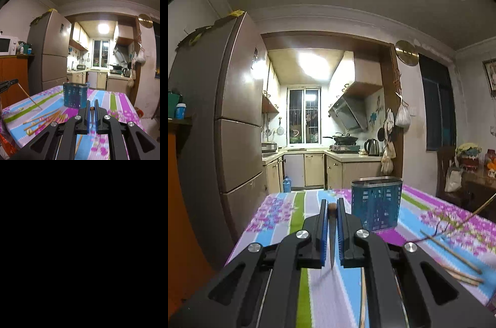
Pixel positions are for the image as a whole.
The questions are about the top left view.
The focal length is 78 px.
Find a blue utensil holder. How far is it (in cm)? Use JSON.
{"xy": [75, 95], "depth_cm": 41.4}
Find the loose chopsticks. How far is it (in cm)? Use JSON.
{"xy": [44, 120], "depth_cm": 27.8}
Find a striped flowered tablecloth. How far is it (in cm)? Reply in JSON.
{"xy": [104, 96], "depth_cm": 64.0}
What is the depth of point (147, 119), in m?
1.225
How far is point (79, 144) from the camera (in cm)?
19.0
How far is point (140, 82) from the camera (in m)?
1.202
